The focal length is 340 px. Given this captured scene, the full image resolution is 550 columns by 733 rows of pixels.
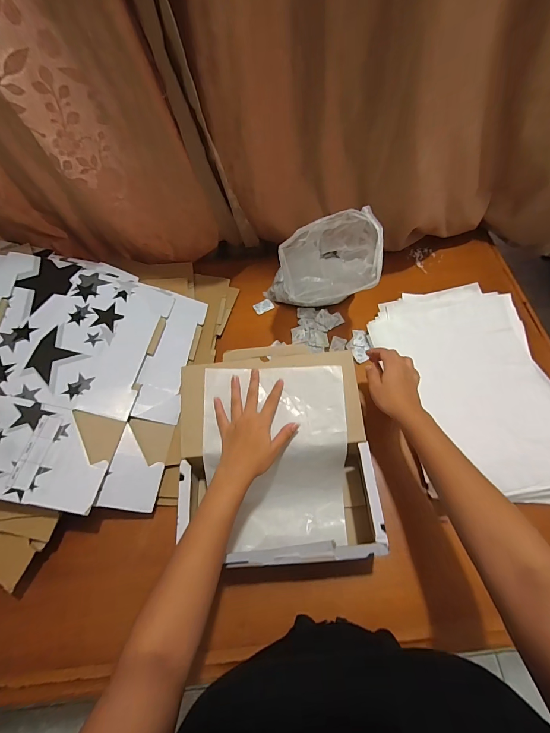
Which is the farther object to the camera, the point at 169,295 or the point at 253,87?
the point at 169,295

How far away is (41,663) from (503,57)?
112.0cm

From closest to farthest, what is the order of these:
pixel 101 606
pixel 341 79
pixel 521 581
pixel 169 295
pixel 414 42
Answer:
pixel 521 581, pixel 414 42, pixel 341 79, pixel 101 606, pixel 169 295

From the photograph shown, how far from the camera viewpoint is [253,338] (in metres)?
0.714

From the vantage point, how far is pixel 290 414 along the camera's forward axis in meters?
0.511

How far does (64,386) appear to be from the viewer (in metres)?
0.561

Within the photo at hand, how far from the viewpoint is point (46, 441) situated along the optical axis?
51.9 centimetres

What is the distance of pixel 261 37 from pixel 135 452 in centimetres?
62.1

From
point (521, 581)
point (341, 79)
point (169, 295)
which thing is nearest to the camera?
point (521, 581)

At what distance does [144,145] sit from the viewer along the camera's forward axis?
0.557 meters

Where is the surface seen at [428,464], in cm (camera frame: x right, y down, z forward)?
(19.5, 12.4, 42.7)

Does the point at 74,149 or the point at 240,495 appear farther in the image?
the point at 74,149

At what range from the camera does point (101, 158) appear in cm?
56.6

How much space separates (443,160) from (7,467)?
33.39 inches

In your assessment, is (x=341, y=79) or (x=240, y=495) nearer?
(x=240, y=495)

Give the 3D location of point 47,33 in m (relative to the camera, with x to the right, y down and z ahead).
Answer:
(-0.290, -0.425, 0.429)

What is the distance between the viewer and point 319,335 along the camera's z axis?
0.696 meters

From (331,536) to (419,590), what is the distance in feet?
0.464

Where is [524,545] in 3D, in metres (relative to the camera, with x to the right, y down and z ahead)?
(0.238, 0.171, 0.321)

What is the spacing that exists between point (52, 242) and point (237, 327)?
0.468 metres

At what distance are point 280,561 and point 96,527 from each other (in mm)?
334

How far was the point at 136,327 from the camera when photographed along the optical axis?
638mm

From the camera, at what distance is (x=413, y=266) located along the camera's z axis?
2.539ft
